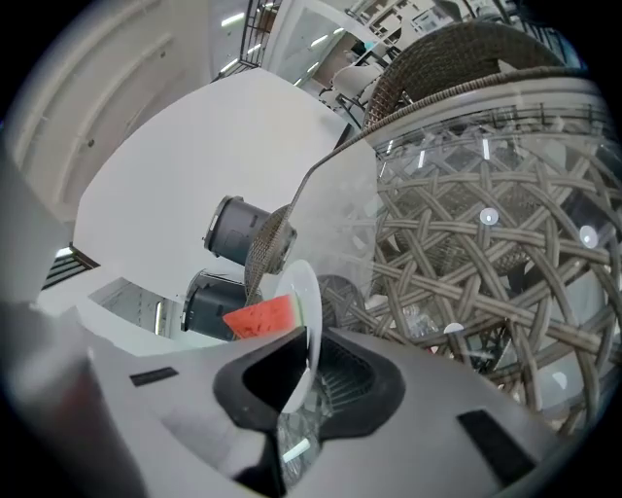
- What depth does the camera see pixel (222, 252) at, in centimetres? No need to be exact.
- 118 cm.
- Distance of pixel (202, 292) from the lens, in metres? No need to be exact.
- 1.10 m.
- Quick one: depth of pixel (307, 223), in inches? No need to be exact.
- 11 in.
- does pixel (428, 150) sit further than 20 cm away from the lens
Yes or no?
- No.
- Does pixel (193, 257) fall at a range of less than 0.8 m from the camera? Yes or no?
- No.
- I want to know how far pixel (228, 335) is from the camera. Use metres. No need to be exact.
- 1.21 m.
